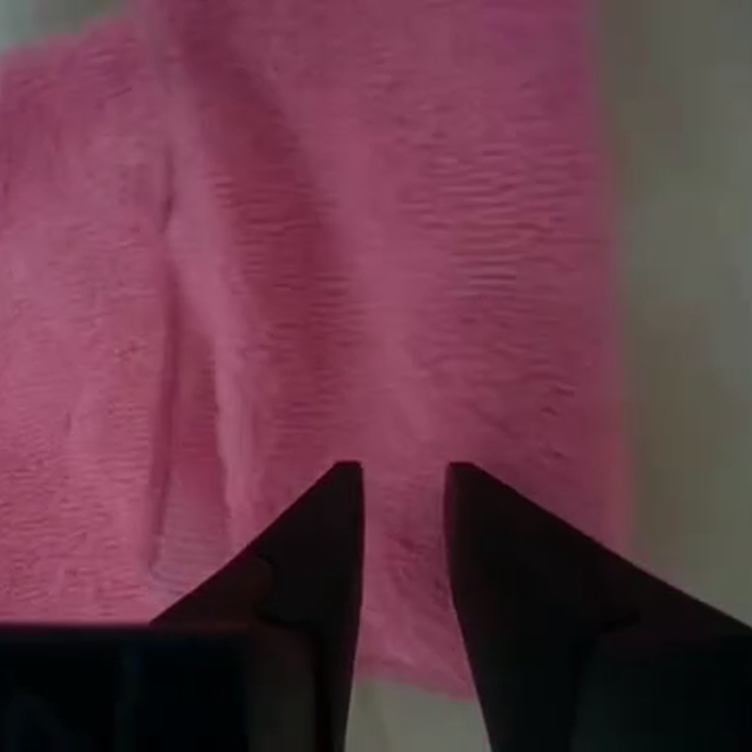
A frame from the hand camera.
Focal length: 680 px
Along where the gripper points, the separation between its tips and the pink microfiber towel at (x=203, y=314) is 2.0 inches.
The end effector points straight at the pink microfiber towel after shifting 1.7 inches left and 0.7 inches up.
